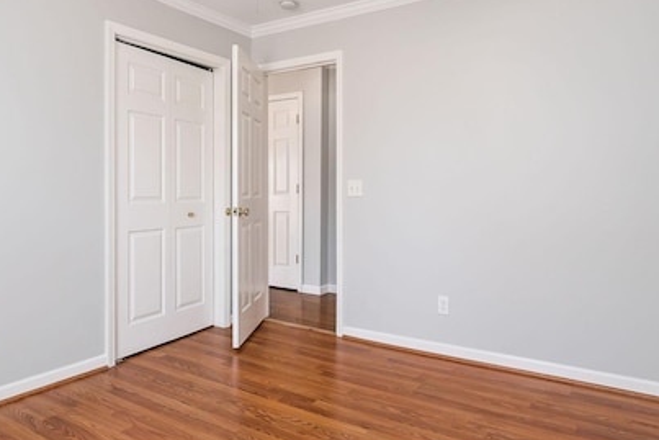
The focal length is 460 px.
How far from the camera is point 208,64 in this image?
3517 mm

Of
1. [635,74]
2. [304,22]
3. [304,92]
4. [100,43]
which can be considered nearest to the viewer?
[635,74]

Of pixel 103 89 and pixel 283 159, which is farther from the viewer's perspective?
pixel 283 159

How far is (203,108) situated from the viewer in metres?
3.54

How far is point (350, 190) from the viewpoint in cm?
340

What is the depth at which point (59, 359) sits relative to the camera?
9.03 feet

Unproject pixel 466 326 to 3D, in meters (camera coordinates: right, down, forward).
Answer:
(0.89, 0.67, 3.00)

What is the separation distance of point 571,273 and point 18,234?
3026 mm

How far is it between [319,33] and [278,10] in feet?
1.15

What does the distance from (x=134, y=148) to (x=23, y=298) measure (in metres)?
1.07

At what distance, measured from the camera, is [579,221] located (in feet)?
8.45

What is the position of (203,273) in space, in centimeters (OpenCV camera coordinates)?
(-96, 40, 366)

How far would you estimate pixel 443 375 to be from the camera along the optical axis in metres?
2.81

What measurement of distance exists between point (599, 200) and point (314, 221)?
2875 millimetres

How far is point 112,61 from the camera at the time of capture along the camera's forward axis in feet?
9.31

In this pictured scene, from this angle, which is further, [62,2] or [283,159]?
[283,159]

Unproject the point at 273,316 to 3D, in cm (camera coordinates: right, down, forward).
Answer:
(-47, 82, 410)

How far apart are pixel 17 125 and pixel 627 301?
338 cm

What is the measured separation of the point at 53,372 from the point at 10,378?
21cm

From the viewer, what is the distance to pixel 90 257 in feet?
9.36

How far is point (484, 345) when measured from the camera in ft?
9.67

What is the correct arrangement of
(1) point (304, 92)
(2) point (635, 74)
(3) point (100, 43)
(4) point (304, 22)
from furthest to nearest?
(1) point (304, 92) > (4) point (304, 22) > (3) point (100, 43) > (2) point (635, 74)

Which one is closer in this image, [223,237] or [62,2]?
[62,2]
